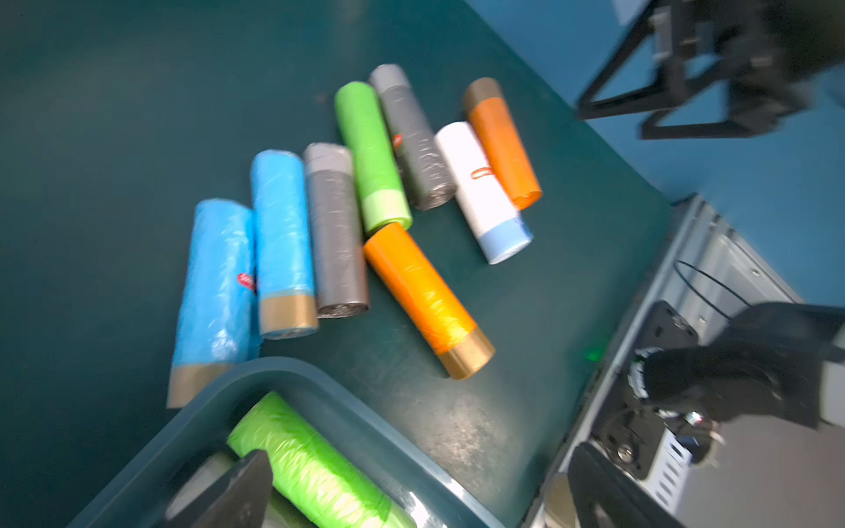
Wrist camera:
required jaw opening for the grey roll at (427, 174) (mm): 42
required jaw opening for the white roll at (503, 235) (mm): 45
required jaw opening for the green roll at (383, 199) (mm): 38
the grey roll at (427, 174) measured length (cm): 15.4
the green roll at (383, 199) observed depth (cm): 27.4
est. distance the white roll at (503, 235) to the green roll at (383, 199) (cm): 12.5
